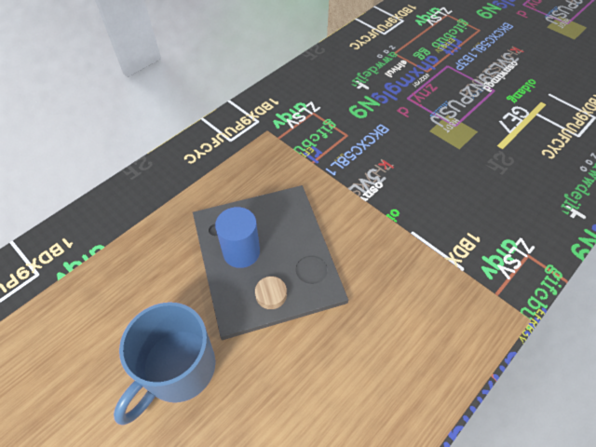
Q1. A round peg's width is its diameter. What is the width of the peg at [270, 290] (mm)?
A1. about 35 millimetres

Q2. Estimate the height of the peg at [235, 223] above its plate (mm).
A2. about 61 millimetres

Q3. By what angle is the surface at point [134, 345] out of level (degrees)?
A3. about 88 degrees

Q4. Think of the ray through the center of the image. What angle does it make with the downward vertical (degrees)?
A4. about 34 degrees

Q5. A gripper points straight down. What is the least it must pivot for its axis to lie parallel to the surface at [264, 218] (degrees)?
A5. about 90 degrees

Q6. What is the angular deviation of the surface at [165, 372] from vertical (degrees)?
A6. about 90 degrees

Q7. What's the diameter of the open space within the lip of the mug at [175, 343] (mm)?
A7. about 74 millimetres

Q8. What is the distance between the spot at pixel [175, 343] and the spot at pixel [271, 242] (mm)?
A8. about 162 millimetres

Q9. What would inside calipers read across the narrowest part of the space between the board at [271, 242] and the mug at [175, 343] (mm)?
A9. about 12 millimetres

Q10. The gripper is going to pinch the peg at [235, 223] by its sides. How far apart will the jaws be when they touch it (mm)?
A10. about 45 millimetres

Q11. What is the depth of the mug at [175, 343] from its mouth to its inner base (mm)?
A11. about 65 millimetres

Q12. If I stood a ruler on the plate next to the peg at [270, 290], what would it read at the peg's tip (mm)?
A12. about 12 millimetres

